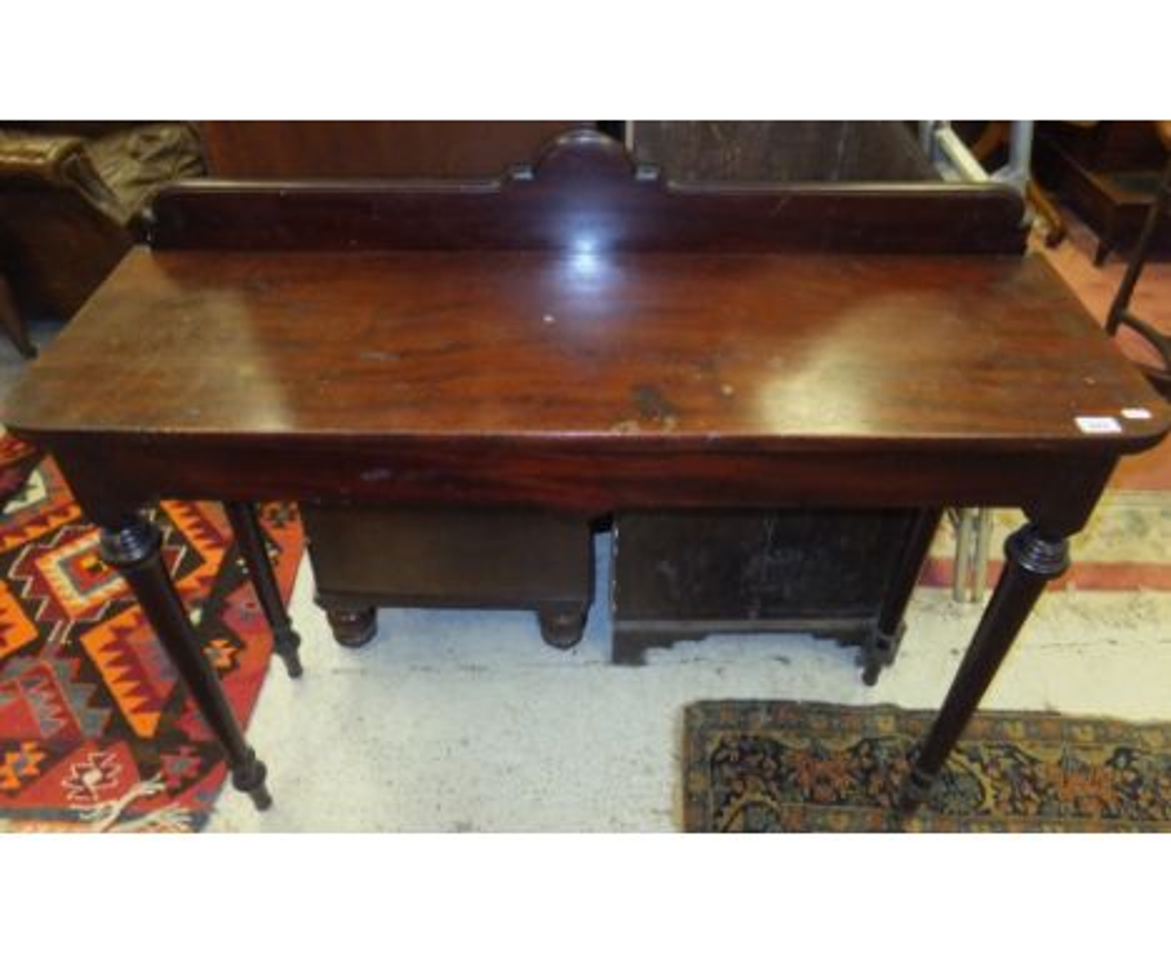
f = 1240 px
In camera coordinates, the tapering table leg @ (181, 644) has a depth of 5.7 feet.
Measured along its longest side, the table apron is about 4.2 feet.
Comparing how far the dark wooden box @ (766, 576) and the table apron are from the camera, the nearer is the table apron.
